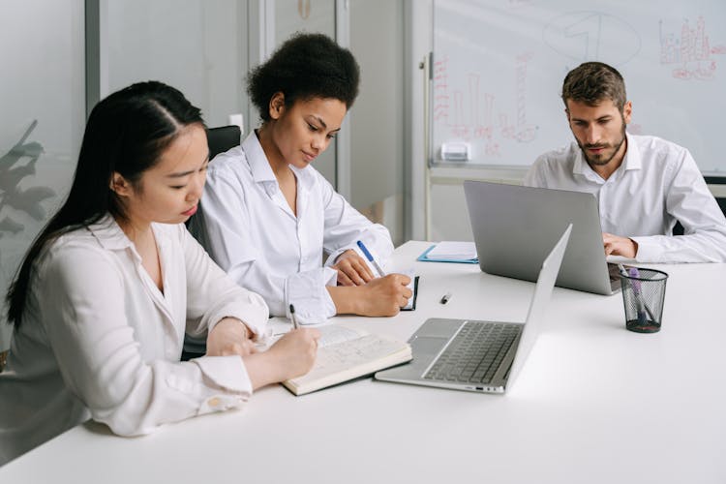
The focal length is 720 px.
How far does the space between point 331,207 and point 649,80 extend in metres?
1.96

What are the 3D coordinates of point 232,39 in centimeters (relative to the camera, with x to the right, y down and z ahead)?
(-50, -79, 280)

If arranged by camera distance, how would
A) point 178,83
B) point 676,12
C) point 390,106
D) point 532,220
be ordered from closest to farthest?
1. point 532,220
2. point 178,83
3. point 676,12
4. point 390,106

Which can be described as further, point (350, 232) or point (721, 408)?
point (350, 232)

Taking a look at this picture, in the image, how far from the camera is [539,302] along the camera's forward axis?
1.13 m

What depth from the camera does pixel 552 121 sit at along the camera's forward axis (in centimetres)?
346

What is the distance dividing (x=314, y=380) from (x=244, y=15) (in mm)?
2152

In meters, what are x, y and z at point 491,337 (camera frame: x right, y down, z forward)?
(0.23, 0.17, 1.31)

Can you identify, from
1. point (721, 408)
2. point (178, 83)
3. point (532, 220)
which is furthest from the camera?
point (178, 83)

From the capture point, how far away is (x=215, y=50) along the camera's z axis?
2.68m

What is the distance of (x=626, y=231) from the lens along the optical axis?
2299 mm

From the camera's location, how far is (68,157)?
199cm

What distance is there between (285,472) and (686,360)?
2.46 ft

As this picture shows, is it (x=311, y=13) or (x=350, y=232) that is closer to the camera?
(x=350, y=232)

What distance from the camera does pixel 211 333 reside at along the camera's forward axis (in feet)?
4.10

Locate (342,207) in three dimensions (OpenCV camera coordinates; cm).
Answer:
(-6, -10, 205)

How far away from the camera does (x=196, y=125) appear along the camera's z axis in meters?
1.19

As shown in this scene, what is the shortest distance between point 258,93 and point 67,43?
0.57 metres

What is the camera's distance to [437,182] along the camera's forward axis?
149 inches

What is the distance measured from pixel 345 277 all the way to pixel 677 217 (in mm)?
1107

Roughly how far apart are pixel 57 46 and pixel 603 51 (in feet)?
7.93

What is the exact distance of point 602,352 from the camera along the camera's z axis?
50.0 inches

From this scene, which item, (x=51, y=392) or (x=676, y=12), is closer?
(x=51, y=392)
